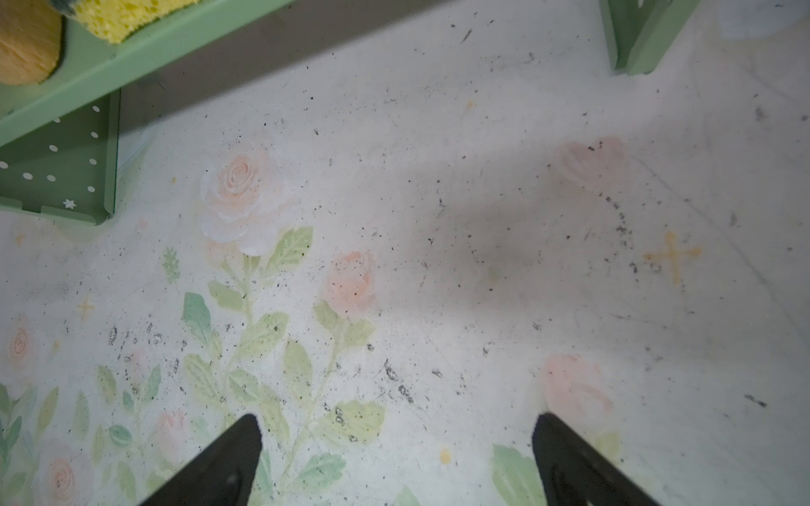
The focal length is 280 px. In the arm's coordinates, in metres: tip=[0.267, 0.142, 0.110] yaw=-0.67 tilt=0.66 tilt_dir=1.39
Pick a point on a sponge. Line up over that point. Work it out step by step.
Sponge: pixel (111, 18)
Where the gripper would land: (446, 363)
Error right in the picture: about -0.106 m
Error up in the picture: about 0.143 m
Picture right, in the arm's axes = (cos(yaw), sin(yaw)) = (cos(-0.67), sin(-0.67)) = (0.784, -0.621)
Picture up, in the arm's axes = (-sin(yaw), cos(yaw)) = (0.621, 0.784)
Move = error right * picture right + error up * picture up = -0.106 * (0.784, -0.621) + 0.143 * (0.621, 0.784) = (0.006, 0.178) m
New position = tip + move = (0.267, 0.142) + (0.006, 0.178) = (0.273, 0.320) m
Length of the move = sqrt(0.006^2 + 0.178^2) = 0.178 m
Lined up before the move (within 0.02 m)? 0.178 >= 0.02, so no
